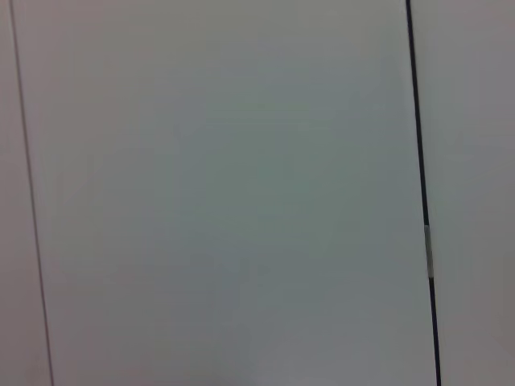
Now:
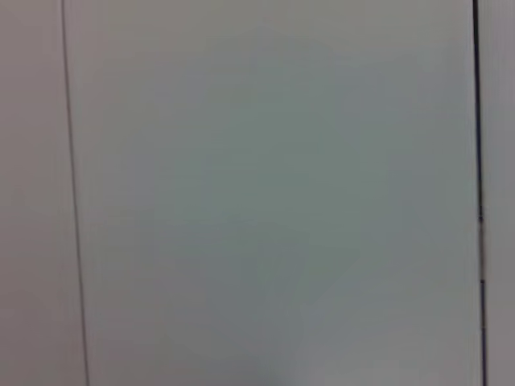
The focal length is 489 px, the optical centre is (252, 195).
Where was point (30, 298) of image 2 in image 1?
out of view
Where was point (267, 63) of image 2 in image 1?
[218, 80]
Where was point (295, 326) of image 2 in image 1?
[259, 333]
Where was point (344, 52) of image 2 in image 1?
[290, 67]
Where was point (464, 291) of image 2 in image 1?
[415, 289]
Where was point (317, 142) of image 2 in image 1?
[270, 154]
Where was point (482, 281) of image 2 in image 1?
[430, 278]
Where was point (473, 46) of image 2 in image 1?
[409, 57]
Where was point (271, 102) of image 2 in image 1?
[224, 117]
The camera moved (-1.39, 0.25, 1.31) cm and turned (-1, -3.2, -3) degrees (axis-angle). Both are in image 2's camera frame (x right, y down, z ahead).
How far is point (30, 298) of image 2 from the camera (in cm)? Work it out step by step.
Same point in image 1: out of view, so can't triangulate
Estimated depth ≈ 54.3 cm
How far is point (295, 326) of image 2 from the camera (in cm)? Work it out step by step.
Same point in image 1: (259, 333)
Lens distortion: small
Without the rotation = (259, 333) rotated by (1, 3.2, 3) degrees = (279, 325)
Disparity in x = 279 - 295 = -16 px
Pixels from centre = 279 - 252 = 27 px
Depth = (focal length · move right - pixels from centre · move ahead) / disparity = (489 · (-1.39) - 27 · 1.31) / (-16) = (-679.71 - 35.37) / (-16) = -715.08 / (-16) = 44.7 cm
